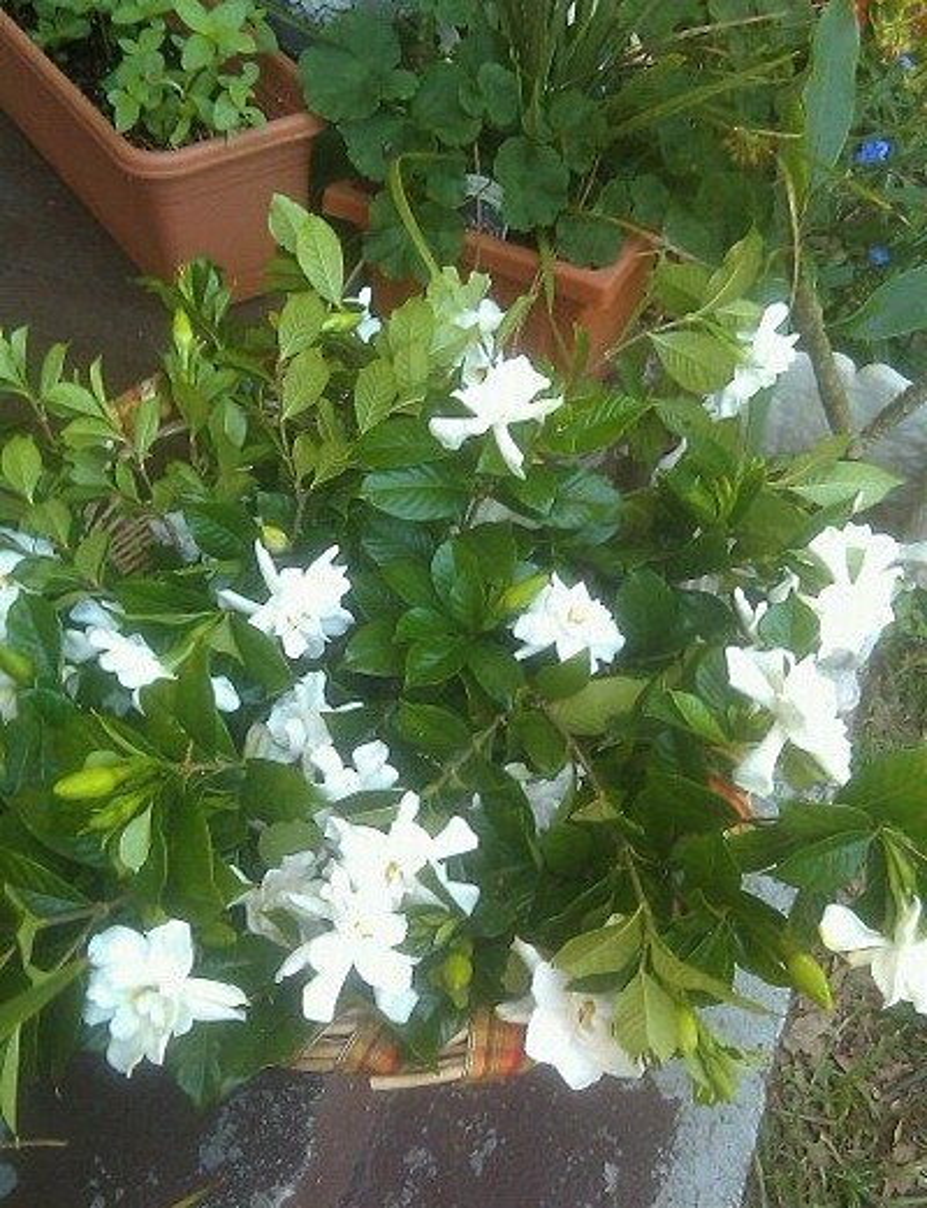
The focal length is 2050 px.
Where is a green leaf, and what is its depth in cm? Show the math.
Position in the image: (191, 861)
Edge pixels: (179, 794), (198, 921)
Size in the image = √((198 - 179)² + (921 - 794)²) = 128 px
Physical size ≈ 6.0 cm
Depth = focal length · physical size / size in the image = 2050 · 6.0 / 128 = 96.1 cm
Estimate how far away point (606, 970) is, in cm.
97.9
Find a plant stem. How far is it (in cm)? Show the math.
Position in the image: (821, 355)
Edge pixels: (800, 274), (844, 432)
Size in the image = √((844 - 800)² + (432 - 274)²) = 164 px
Physical size ≈ 10.9 cm
Depth = focal length · physical size / size in the image = 2050 · 10.9 / 164 = 136.2 cm
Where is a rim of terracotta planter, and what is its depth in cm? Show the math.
Position in the image: (511, 253)
Edge pixels: (323, 202), (626, 281)
Size in the image = √((626 - 323)² + (281 - 202)²) = 313 px
Physical size ≈ 24.1 cm
Depth = focal length · physical size / size in the image = 2050 · 24.1 / 313 = 157.8 cm
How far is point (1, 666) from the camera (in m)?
1.02
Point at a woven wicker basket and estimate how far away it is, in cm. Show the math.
Position in the image: (395, 1067)
Edge pixels: (297, 1056), (524, 1053)
Size in the image = √((524 - 297)² + (1056 - 1053)²) = 227 px
Physical size ≈ 12.2 cm
Depth = focal length · physical size / size in the image = 2050 · 12.2 / 227 = 110.2 cm
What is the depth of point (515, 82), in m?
1.52
